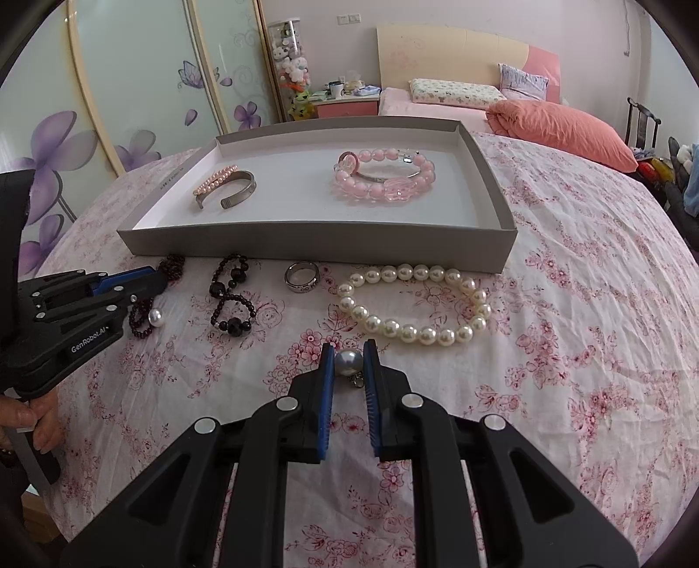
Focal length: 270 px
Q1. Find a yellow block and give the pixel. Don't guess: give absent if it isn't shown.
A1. absent

Q2. Give the pixel coordinates of a single grey pearl. Don't guess: give absent if it isn't shown.
A2. column 348, row 362

Q3. Checking: how far is the tray at column 306, row 238 from my camera right now? [centimeters]
Don't guess: give absent if it isn't shown.
A3. 15.1 cm

